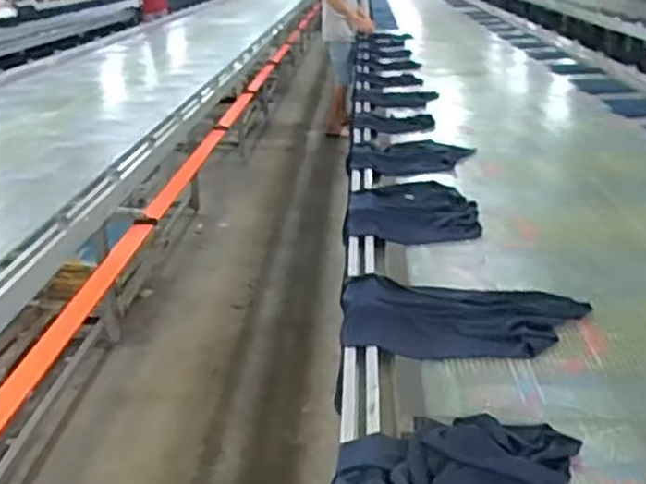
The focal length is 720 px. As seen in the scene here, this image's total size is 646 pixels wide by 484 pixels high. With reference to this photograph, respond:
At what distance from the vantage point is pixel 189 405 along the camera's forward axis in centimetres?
241.4

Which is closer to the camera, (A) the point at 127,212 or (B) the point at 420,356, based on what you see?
(B) the point at 420,356

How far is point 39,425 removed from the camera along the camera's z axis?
225.4 centimetres

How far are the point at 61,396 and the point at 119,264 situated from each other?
0.509 meters

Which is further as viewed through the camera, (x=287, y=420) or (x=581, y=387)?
(x=287, y=420)

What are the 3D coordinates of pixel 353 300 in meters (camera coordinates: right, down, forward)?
(0.053, 0.102, 1.259)

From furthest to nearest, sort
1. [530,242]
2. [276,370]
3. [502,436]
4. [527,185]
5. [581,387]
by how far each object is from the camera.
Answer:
1. [276,370]
2. [527,185]
3. [530,242]
4. [581,387]
5. [502,436]

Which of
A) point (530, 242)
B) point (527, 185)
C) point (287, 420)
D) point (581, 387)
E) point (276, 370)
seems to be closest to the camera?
point (581, 387)

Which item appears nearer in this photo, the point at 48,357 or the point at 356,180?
the point at 48,357

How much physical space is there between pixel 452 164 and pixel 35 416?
1531 mm

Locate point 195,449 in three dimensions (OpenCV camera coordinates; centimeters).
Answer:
(-38.8, 63.2, 219.0)

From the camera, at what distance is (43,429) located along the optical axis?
7.376 ft

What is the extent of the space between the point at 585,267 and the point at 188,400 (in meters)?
1.448

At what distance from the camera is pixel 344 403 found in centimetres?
102.2

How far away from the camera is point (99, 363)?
265.5 centimetres

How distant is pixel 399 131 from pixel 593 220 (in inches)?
39.78

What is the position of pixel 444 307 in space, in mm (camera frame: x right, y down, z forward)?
(217, 116, 1297)

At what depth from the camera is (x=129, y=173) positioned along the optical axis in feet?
7.142

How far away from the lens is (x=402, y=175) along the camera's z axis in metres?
2.179

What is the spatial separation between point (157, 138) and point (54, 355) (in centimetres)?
102.1

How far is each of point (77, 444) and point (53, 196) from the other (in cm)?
77.3

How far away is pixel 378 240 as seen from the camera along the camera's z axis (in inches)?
62.56

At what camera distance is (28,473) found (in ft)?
6.751
